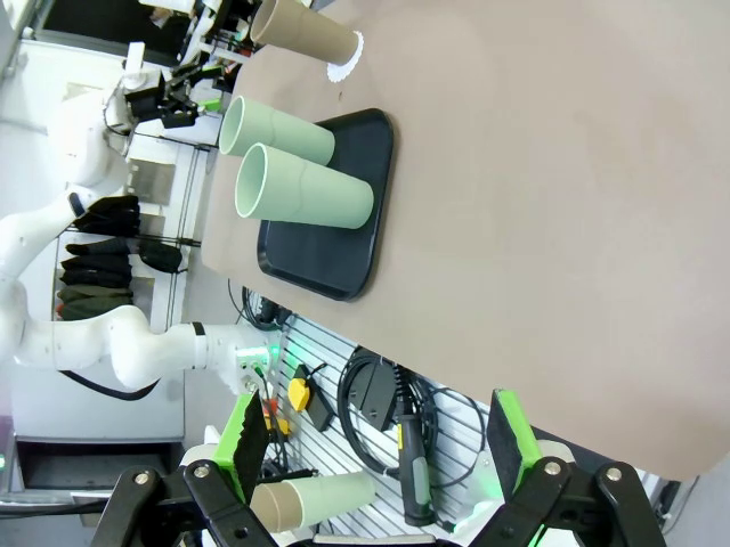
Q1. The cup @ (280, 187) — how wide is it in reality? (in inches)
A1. approximately 2.8 inches

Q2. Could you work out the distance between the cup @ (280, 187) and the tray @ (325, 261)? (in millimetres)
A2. approximately 190 millimetres

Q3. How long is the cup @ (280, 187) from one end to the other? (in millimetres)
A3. approximately 171 millimetres

